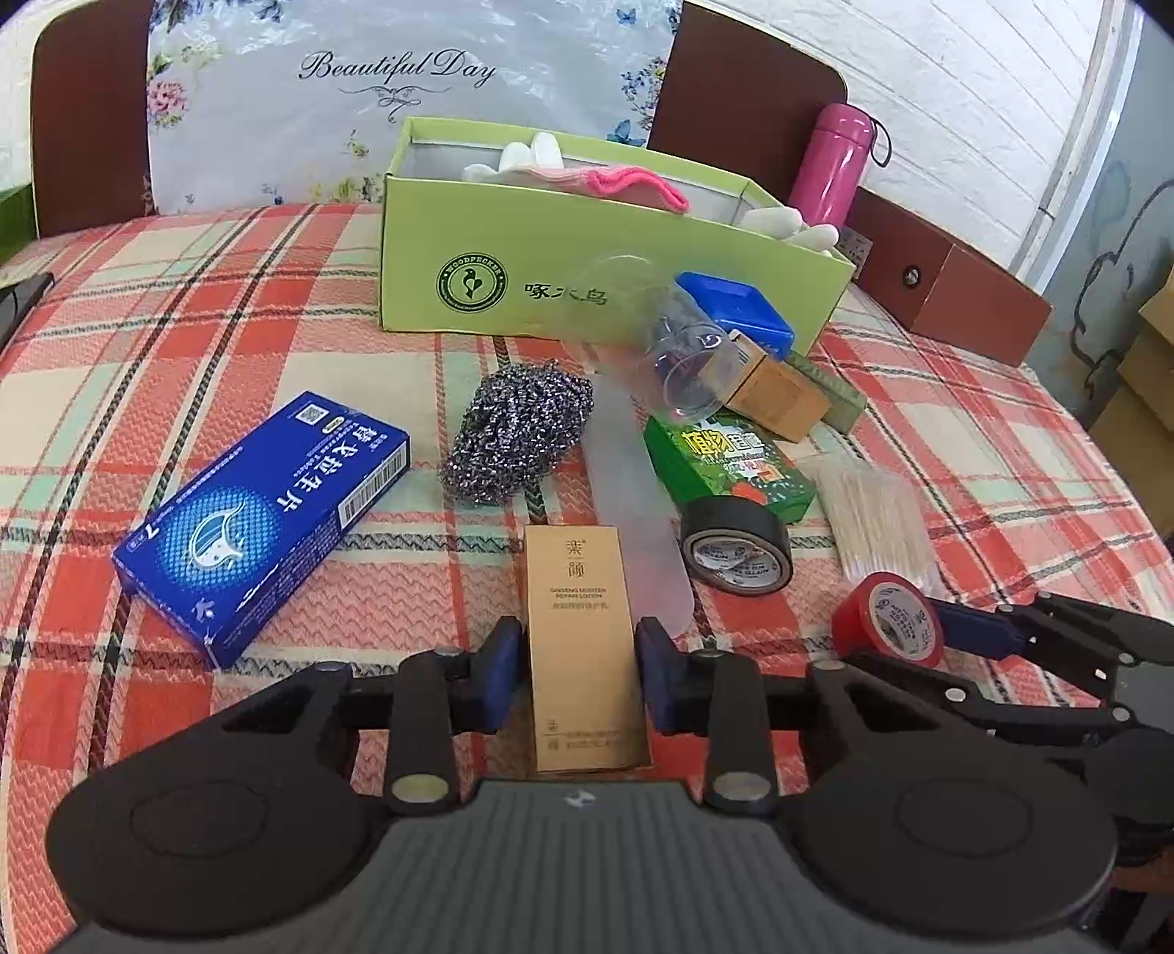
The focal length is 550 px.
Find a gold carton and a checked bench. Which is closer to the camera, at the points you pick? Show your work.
Gold carton: at (584, 646), depth ≈ 13.5 cm
Checked bench: at (184, 353), depth ≈ 22.7 cm
Depths: 13.5 < 22.7
Answer: gold carton
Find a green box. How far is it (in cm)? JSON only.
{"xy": [602, 272], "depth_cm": 27.0}
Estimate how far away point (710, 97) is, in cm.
41.6
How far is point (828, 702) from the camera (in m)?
0.081
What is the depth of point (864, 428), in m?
0.324
